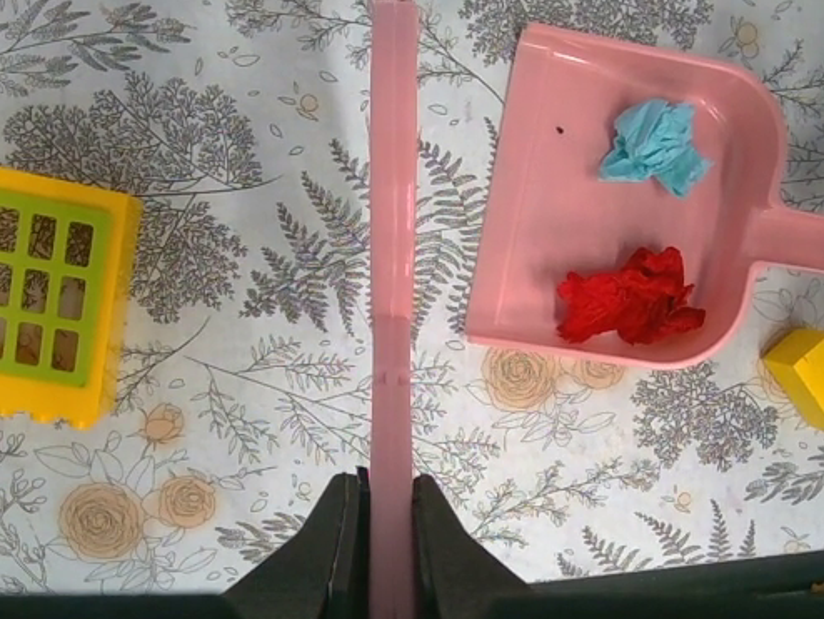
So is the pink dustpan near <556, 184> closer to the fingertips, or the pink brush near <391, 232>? pink brush
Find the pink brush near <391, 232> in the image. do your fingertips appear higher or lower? lower
